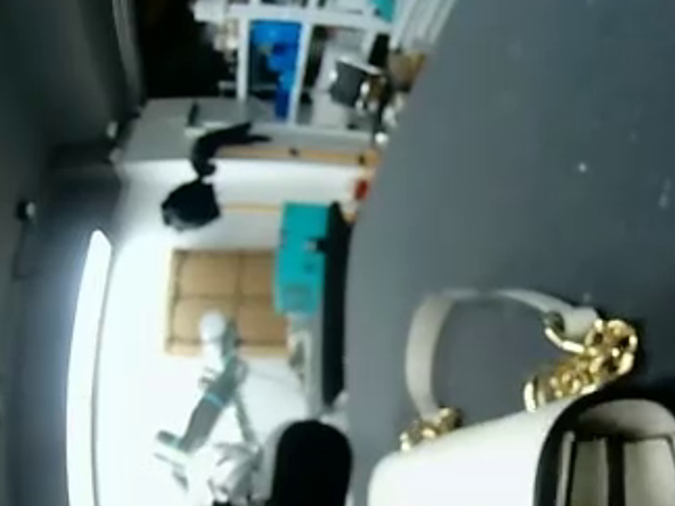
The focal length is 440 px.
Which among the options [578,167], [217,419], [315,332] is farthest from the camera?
[315,332]

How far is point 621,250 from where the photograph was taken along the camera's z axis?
12.1 cm

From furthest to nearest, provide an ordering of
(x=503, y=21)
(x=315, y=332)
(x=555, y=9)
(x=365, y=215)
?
1. (x=315, y=332)
2. (x=365, y=215)
3. (x=503, y=21)
4. (x=555, y=9)

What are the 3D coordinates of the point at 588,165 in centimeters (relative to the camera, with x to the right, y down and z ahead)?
(9.0, -3.7, 14.5)

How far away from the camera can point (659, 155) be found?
10.8 cm

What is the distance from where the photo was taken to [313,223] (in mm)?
1535

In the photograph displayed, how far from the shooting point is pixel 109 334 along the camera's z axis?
3.214 m

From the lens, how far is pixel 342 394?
1.318m

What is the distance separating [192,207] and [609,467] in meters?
3.194

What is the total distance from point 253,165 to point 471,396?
11.639 ft

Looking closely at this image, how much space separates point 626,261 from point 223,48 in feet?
11.741

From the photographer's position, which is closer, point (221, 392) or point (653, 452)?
point (653, 452)

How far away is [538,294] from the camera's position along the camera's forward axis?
16.4 centimetres

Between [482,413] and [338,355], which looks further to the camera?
[338,355]

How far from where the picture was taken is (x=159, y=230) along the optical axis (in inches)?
142.24

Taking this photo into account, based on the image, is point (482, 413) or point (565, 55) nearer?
point (565, 55)

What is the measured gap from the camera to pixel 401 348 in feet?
1.279

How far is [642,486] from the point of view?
0.078 meters

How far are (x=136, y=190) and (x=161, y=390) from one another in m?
1.809

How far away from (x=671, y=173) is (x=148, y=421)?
11.228 ft

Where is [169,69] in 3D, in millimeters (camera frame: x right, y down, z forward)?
(-1641, -1712, 3636)

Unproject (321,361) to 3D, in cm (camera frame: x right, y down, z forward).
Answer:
(-5.4, 33.1, 135.7)

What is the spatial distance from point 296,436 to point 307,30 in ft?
9.520
